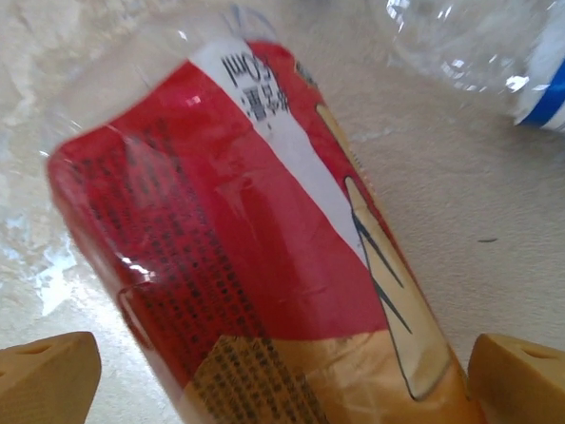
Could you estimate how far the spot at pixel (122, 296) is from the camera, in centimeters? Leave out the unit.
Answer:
6.2
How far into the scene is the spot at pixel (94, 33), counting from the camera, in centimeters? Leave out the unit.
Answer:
12.5
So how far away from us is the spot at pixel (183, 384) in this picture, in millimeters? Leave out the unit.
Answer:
62
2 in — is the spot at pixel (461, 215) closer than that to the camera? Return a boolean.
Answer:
false
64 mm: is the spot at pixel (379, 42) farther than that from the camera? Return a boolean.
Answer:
true
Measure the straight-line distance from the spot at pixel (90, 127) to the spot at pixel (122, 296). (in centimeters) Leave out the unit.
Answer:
2.9
